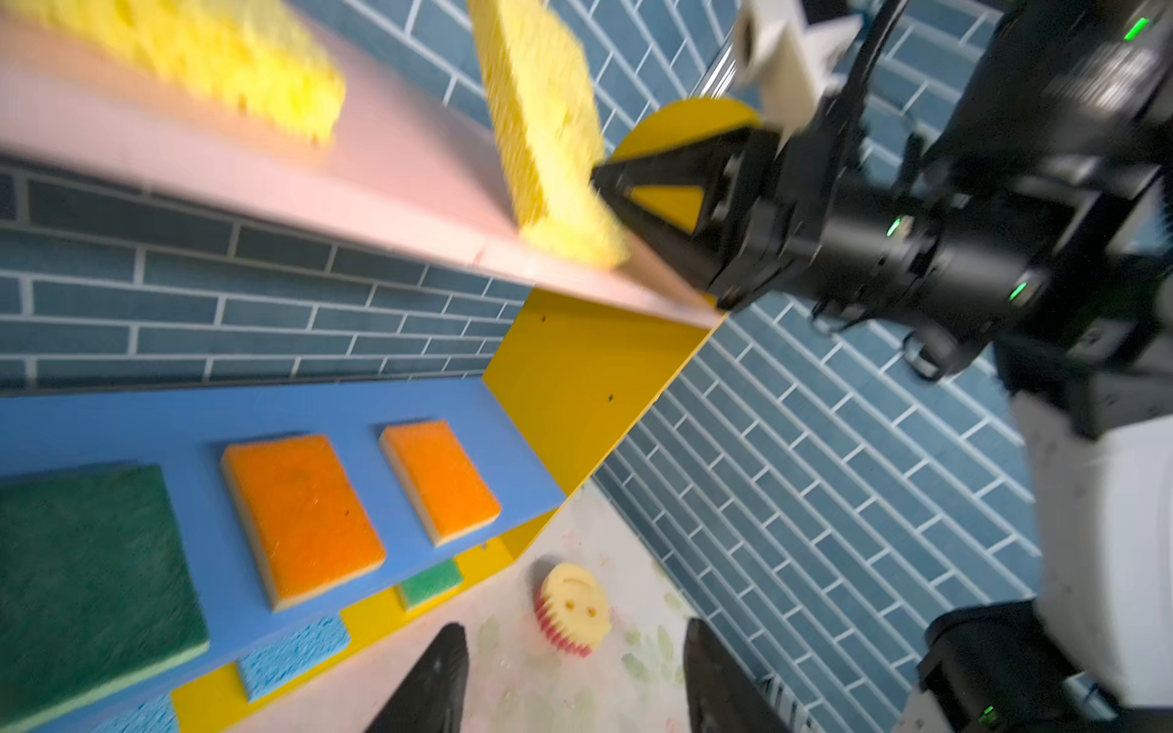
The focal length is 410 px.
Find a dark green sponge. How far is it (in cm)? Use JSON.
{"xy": [89, 572], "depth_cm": 21.1}
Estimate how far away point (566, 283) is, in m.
0.185
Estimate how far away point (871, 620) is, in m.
0.645
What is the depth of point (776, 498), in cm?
70.5
